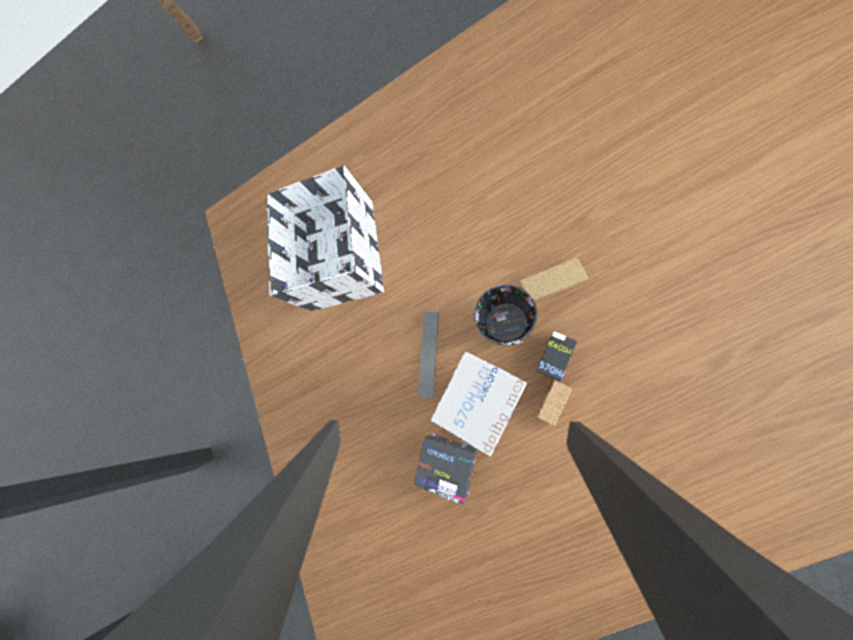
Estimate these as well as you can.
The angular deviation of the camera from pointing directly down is 20°.
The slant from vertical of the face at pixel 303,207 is 0°.
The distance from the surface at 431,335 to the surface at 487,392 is 20.7 cm.
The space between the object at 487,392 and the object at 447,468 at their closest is 3.5 cm.
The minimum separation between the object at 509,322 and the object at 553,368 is 2.7 cm.
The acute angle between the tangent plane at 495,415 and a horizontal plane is 0°.
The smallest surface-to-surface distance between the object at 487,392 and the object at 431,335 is 4.4 cm.
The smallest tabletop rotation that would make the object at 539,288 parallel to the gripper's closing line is 19°.
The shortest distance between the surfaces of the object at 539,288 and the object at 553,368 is 5.1 cm.
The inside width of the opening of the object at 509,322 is 7.3 cm.
